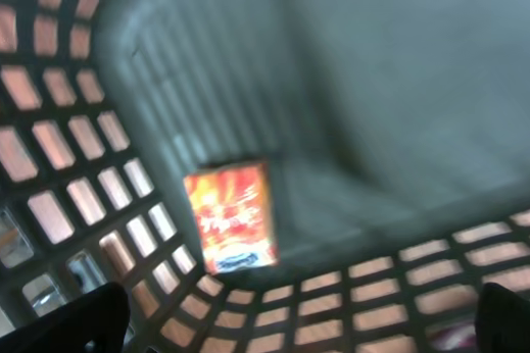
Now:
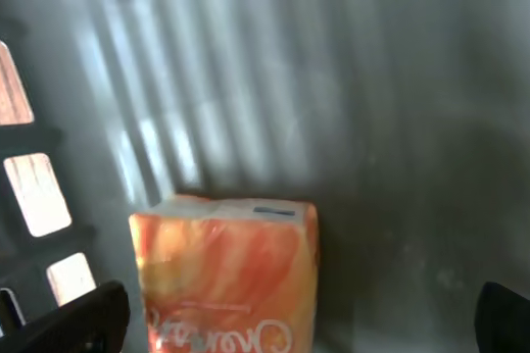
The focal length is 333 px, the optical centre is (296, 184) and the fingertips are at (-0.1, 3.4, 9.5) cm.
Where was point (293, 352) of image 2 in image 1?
[263, 219]
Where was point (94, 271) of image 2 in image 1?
[167, 212]
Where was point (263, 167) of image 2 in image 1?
[237, 149]
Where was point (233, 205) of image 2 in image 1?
[227, 165]
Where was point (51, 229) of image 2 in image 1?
[145, 193]
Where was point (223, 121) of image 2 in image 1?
[215, 131]
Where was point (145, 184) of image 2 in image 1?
[181, 168]
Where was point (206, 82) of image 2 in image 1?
[204, 114]
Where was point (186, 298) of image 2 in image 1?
[215, 205]
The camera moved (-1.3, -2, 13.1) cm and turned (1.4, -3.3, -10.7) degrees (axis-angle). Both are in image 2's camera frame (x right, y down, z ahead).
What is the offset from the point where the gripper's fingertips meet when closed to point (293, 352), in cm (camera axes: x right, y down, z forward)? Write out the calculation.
Match in image 1: (263, 219)
Lens distortion: small
Corrected for the turn = (263, 219) rotated by (-1.4, 3.3, 10.7) degrees = (275, 222)
Disparity in y = 222 - 352 = -130 px
Pixels from centre = 222 - 184 = 38 px
Depth = (focal length * move down - pixels from centre * move ahead) / disparity = (333 * (-2) - 38 * 13.1) / (-130) = (-666 - 497.8) / (-130) = -1163.8 / (-130) = 9.0 cm
Right of the camera = (x - centre x) * depth / focal length = (293 - 296) * 9.0 / 333 = -0.1 cm
Down from the camera = (y - centre y) * depth / focal length = (352 - 184) * 9.0 / 333 = 4.5 cm
Offset = (right, down, depth) - fingertips = (-0.1, 4.5, 9.0) - (-0.1, 3.4, 9.5) = (0.0, 1.1, -0.5) cm
Would the fingertips close on that exact spot? yes
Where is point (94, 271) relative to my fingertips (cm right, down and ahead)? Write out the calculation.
Match in image 1: (167, 212)
Lens distortion: small
Corrected for the turn = (167, 212) rotated by (-1.4, 3.3, 10.7) degrees = (185, 197)
Disparity in x = 185 - 94 = 91 px
Pixels from centre = 185 - 296 = -111 px
Depth = (focal length * move right - pixels from centre * move ahead) / disparity = (333 * (-1.3) - (-111) * 13.1) / 91 = (-432.9 - (-1454.1)) / 91 = 1021.2 / 91 = 11.2 cm
Right of the camera = (x - centre x) * depth / focal length = (94 - 296) * 11.2 / 333 = -6.8 cm
Down from the camera = (y - centre y) * depth / focal length = (271 - 184) * 11.2 / 333 = 2.9 cm
Offset = (right, down, depth) - fingertips = (-6.8, 2.9, 11.2) - (-0.1, 3.4, 9.5) = (-6.7, -0.5, 1.7) cm
Would the fingertips close on that exact spot? no
